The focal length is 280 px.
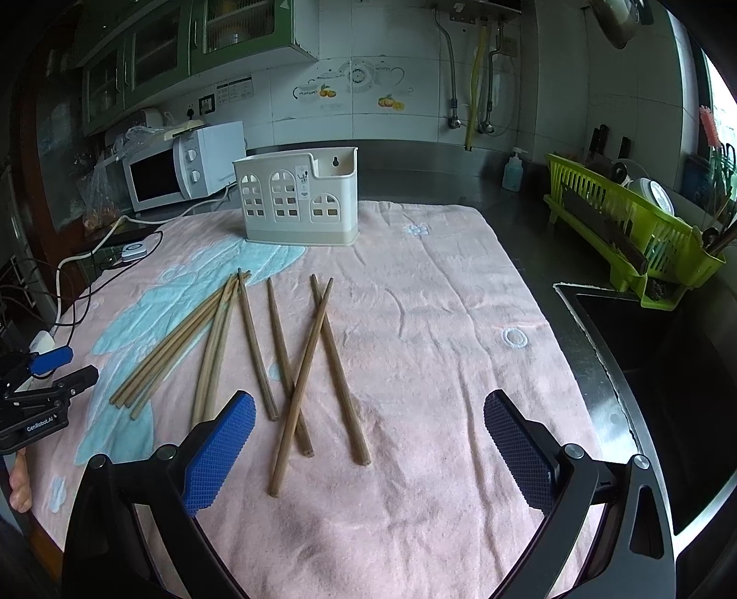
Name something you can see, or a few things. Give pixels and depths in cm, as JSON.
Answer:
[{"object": "towel-covered worktop", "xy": [438, 322], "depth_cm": 28.2}]

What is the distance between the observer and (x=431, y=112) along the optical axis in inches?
34.12

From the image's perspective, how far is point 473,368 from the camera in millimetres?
235

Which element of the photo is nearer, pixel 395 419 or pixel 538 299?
pixel 395 419

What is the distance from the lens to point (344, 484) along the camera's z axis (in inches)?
6.38

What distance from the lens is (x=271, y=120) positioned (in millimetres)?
916

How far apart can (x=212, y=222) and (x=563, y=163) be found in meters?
0.839

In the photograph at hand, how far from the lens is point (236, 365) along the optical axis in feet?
0.791

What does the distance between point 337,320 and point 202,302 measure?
180 mm

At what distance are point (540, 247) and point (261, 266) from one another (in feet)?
1.663

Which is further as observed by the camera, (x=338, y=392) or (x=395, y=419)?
(x=338, y=392)

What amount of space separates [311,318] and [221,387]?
117 millimetres

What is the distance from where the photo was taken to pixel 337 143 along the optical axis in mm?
971

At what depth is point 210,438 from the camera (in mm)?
73

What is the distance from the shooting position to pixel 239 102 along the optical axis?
85.1 cm

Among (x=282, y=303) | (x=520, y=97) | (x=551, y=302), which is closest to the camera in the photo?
(x=282, y=303)

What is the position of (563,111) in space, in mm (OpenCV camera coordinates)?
(706, -728, 637)

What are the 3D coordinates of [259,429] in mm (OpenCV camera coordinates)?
(-83, 88, 193)
